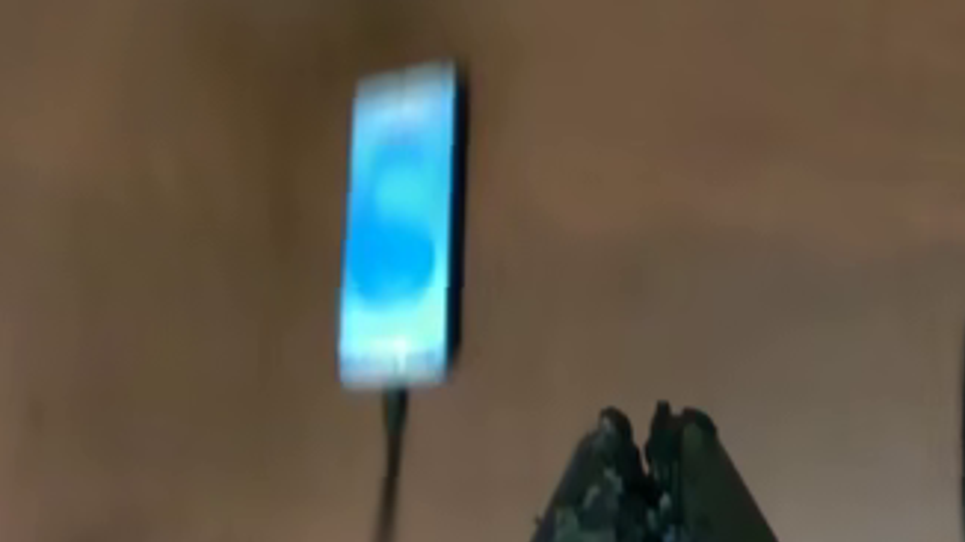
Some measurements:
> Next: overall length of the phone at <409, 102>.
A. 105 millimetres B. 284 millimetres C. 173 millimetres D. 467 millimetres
C
